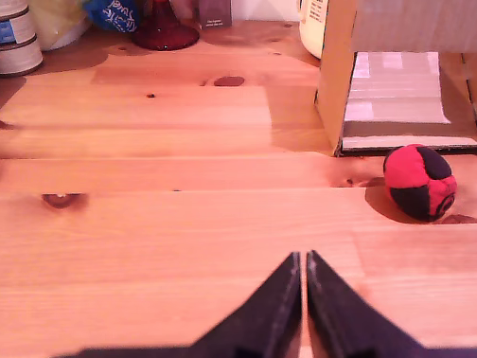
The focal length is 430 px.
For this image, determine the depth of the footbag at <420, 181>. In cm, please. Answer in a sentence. Relative to the camera, the footbag at <420, 181> sits at a depth of 32.0 cm.
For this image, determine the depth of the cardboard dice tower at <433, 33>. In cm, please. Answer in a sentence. Relative to the camera, the cardboard dice tower at <433, 33> sits at a depth of 33.0 cm.
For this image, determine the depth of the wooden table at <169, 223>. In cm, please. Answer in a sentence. Relative to the camera, the wooden table at <169, 223> sits at a depth of 32.0 cm.
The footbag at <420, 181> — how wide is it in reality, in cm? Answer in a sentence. To grasp the footbag at <420, 181>, the gripper must open about 6.1 cm.
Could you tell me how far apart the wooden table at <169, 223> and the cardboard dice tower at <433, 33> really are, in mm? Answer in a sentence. From the wooden table at <169, 223> to the cardboard dice tower at <433, 33> it is 248 mm.
